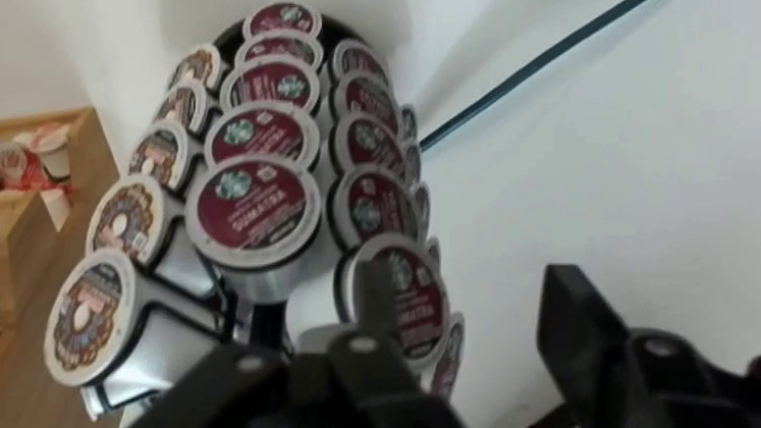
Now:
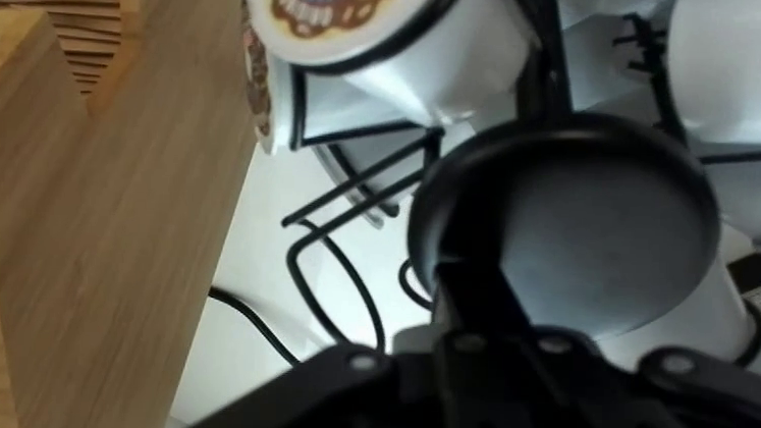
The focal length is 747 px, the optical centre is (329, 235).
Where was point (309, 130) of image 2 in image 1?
[112, 401]
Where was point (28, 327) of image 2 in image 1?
out of view
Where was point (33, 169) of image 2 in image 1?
out of view
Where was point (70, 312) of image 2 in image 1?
out of view
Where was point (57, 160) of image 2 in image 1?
out of view
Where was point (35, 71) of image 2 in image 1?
out of view
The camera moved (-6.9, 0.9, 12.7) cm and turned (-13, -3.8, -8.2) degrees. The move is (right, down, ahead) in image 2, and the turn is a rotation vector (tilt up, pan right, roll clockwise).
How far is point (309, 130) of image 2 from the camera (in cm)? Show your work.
Match in image 1: (112, 401)
Lens distortion: small
With the camera's turn undone = (112, 401) rotated by (13, 3.8, 8.2) degrees = (160, 200)
Shift in x = 160 − 309 = -149 px
Pixels from centre = 160 − 329 = -169 px
Depth = (focal length × move right − pixels from centre × move ahead) / shift = (747 × (-6.9) − (-169) × 12.7) / (-149) = (-5154.3 − (-2146.3)) / (-149) = -3008 / (-149) = 20.2 cm
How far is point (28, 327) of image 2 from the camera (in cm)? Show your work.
Match in image 1: out of view, so can't triangulate
Estimated depth ≈ 21.7 cm
